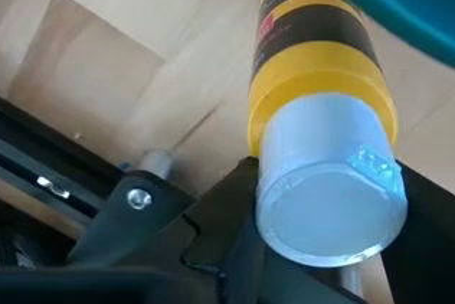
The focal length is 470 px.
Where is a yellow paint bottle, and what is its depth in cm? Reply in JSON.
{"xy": [323, 127], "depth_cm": 8.3}
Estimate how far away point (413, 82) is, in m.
0.175
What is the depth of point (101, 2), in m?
0.172
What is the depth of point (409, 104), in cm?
18.0
